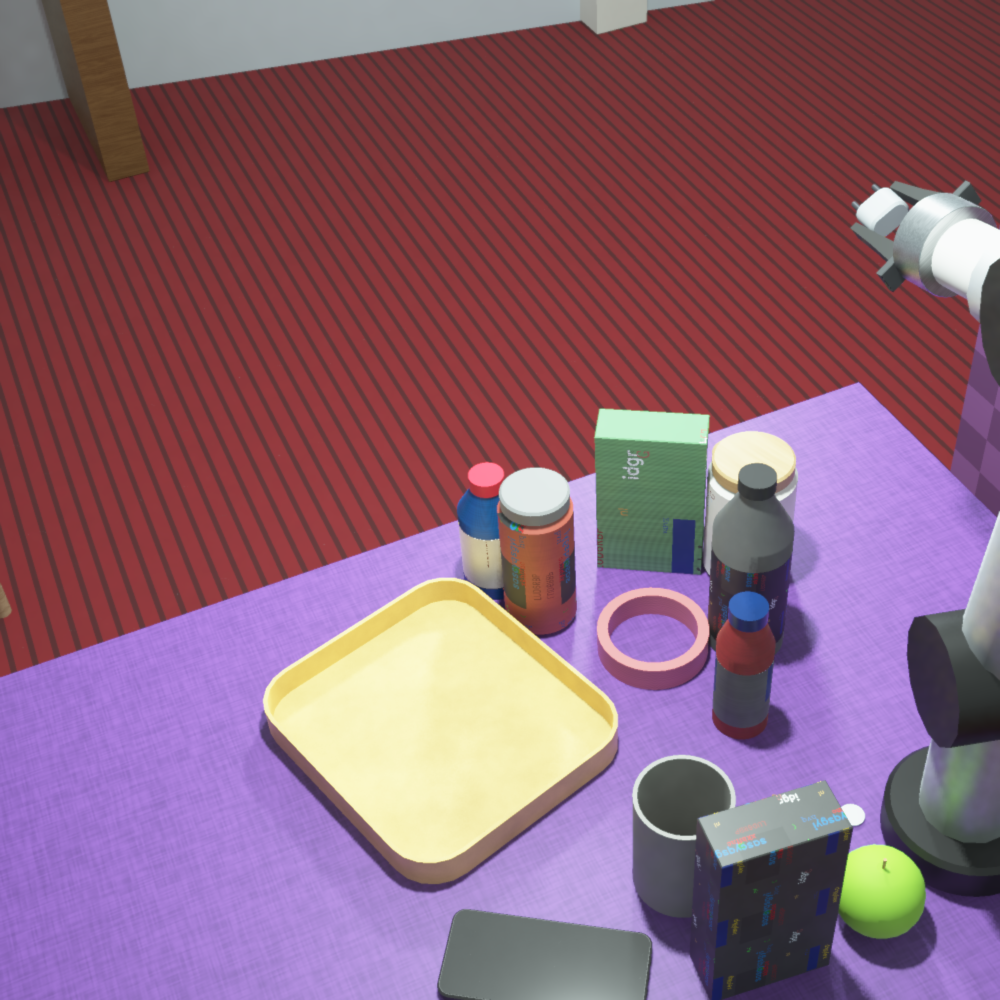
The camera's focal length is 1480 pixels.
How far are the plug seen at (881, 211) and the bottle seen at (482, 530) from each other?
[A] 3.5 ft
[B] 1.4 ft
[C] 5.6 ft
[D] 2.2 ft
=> B
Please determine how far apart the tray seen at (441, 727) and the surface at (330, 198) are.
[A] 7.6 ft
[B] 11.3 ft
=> A
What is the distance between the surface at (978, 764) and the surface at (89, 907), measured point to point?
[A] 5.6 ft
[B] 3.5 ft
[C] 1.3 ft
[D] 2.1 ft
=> D
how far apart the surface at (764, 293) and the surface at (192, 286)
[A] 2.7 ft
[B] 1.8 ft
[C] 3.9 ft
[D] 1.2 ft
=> C
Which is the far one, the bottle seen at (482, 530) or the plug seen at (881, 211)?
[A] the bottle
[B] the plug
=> A
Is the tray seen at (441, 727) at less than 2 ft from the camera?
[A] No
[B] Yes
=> A
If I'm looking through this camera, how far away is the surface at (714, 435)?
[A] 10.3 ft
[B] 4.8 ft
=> B
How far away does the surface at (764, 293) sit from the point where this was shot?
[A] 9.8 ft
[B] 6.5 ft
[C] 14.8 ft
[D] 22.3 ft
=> A
